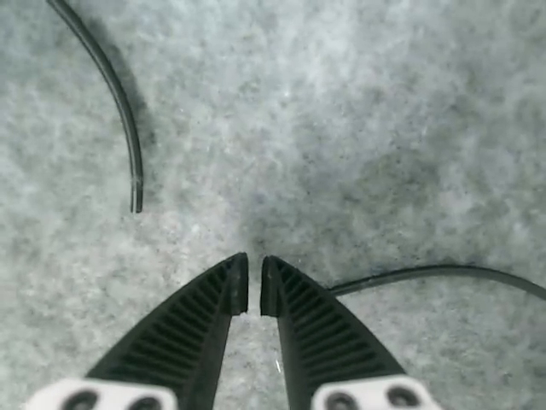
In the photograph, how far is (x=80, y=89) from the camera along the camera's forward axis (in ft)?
0.346

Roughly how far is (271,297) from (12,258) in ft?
0.275

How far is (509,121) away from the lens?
0.110 meters

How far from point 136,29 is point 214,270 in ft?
0.224

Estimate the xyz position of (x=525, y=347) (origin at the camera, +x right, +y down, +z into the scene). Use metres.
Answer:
(0.087, 0.051, 0.137)

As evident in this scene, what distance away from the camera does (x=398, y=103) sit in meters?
0.108

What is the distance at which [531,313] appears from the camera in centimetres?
13.2

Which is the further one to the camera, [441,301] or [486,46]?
[441,301]

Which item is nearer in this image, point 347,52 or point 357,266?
point 347,52

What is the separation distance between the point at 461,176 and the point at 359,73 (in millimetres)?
44

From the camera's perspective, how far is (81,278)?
0.410 ft

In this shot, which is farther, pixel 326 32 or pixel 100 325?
pixel 100 325

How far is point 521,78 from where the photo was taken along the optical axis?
4.17 inches

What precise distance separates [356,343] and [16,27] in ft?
0.386

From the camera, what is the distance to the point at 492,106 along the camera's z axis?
4.28 inches

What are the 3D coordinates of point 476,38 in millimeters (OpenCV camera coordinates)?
(52, -44, 103)

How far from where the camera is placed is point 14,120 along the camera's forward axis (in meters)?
0.108

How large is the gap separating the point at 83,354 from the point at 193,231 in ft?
0.205

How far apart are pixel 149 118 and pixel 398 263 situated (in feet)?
0.290

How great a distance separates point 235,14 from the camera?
0.100 m

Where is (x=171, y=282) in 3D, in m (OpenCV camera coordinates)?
(-0.036, 0.025, 0.126)
